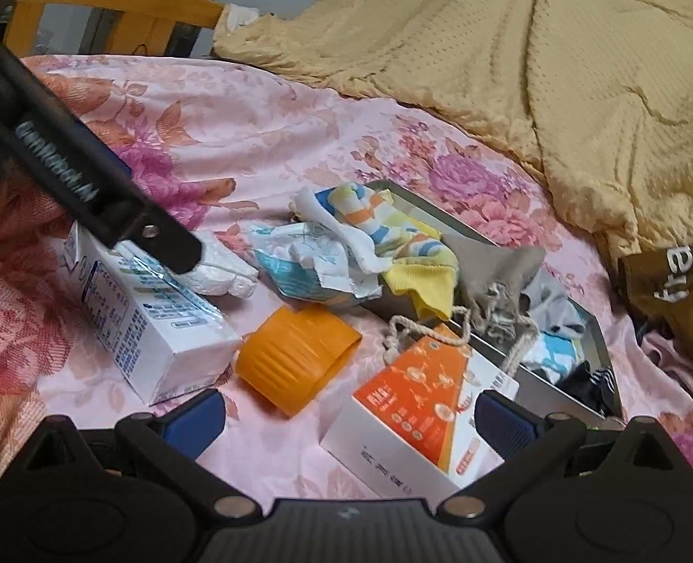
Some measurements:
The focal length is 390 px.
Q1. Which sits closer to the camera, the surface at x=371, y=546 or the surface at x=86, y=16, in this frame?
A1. surface at x=371, y=546

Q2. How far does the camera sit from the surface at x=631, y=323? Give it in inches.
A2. 19.8

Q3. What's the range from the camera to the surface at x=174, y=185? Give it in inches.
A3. 11.0

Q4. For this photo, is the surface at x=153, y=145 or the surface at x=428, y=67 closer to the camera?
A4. surface at x=153, y=145

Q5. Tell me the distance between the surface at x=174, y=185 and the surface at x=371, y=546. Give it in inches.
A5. 11.5

